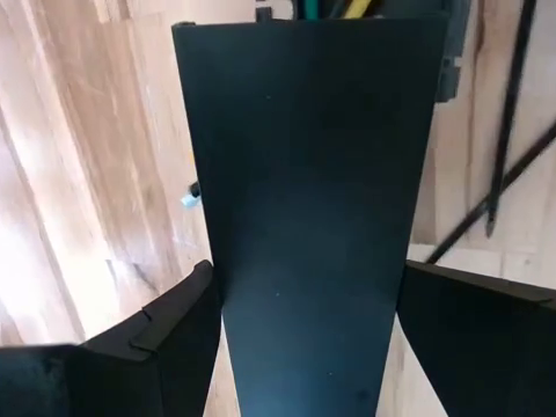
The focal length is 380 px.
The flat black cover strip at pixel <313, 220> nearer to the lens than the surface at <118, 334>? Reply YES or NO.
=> NO
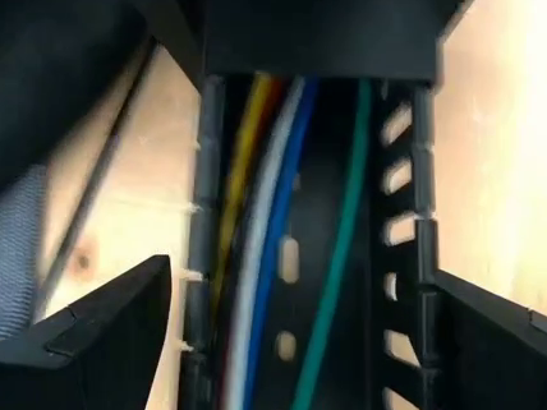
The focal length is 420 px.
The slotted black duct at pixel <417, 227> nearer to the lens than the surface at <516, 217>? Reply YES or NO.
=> YES
